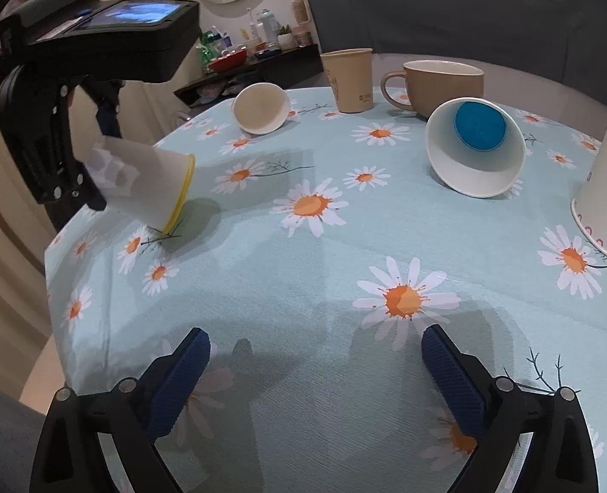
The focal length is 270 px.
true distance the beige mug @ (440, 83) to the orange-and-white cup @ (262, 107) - 22.5 cm
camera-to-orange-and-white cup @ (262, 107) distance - 31.8 cm
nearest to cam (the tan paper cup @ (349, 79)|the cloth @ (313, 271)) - the cloth
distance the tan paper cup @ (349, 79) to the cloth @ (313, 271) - 26.3 cm
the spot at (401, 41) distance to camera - 65.2 cm
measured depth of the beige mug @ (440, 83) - 20.6 cm
